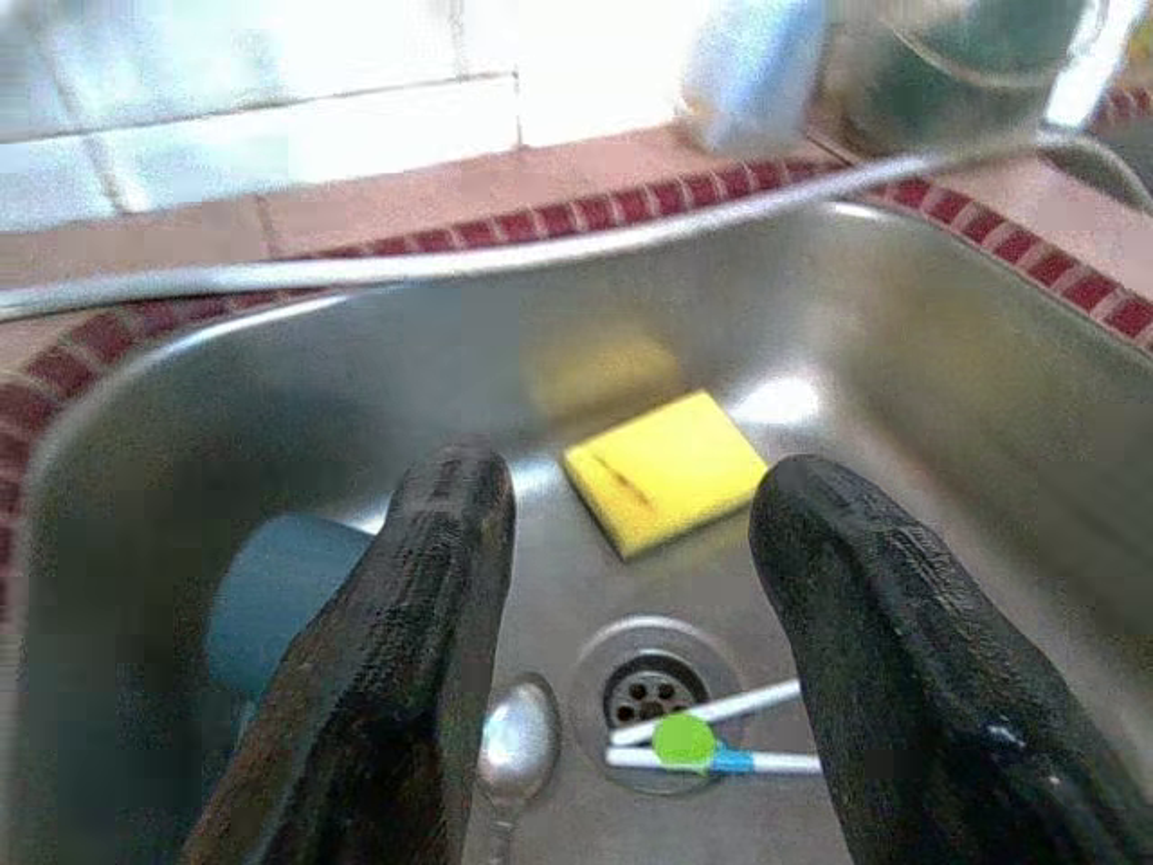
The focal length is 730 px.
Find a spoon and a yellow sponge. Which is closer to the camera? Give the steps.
Spoon: at (523, 725), depth ≈ 31.8 cm
Yellow sponge: at (671, 469), depth ≈ 39.7 cm
Depths: 31.8 < 39.7
Closer to the camera: spoon
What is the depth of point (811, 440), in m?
0.434
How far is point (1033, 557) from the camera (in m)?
0.351
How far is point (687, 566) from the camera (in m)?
0.391
